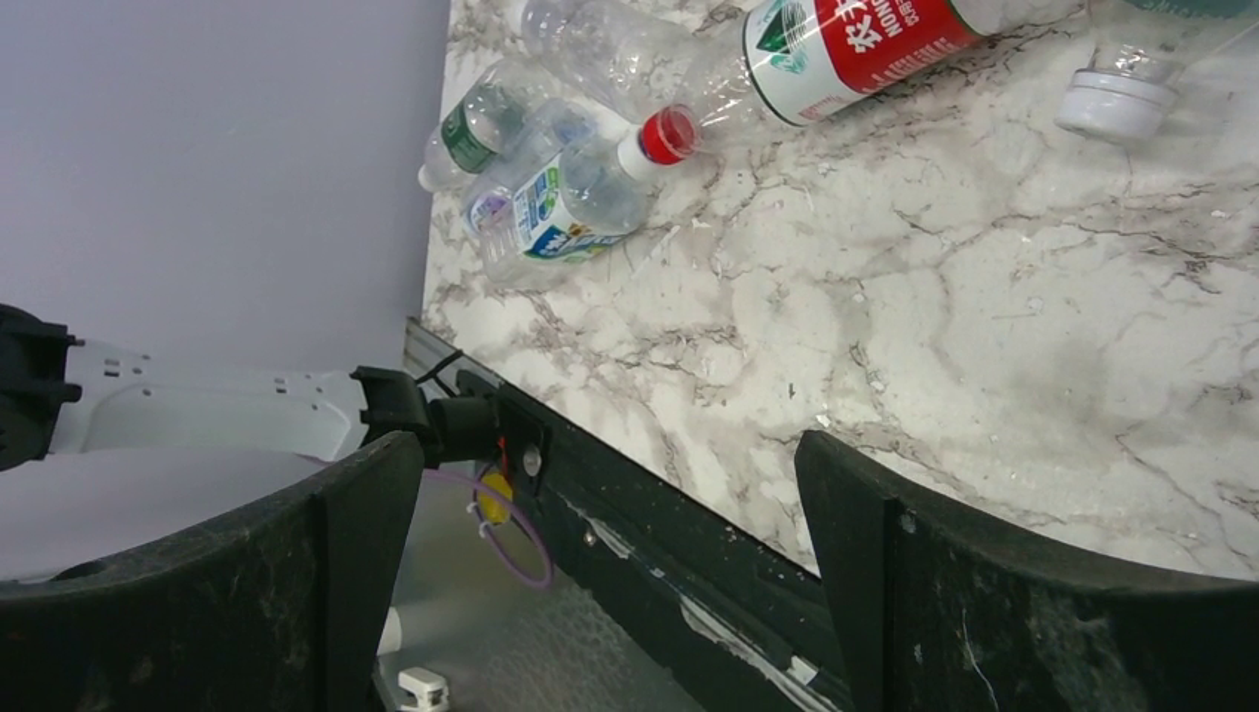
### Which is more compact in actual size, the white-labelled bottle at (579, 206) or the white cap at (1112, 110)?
the white cap

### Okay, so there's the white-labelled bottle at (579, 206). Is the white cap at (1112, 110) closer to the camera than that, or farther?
closer

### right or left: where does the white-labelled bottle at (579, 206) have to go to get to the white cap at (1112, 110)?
right

